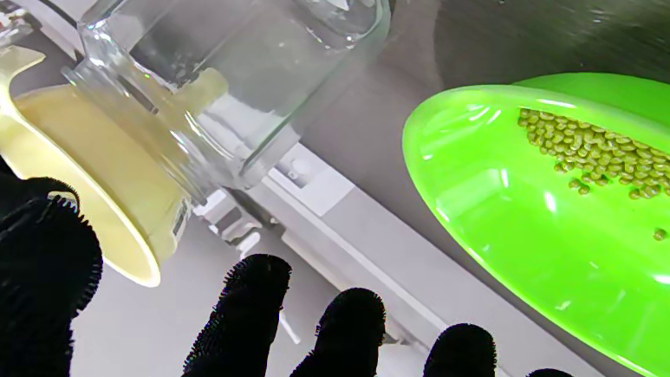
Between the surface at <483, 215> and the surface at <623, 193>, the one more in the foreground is the surface at <623, 193>.
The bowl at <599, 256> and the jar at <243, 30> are 8.2 inches apart.
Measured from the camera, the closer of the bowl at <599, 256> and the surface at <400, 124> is the bowl at <599, 256>.
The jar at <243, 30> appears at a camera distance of 8.6 inches.
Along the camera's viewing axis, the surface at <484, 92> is 6.3 inches out.
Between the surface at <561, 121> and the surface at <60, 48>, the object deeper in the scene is the surface at <60, 48>.
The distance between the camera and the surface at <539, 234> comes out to 10.5 inches.
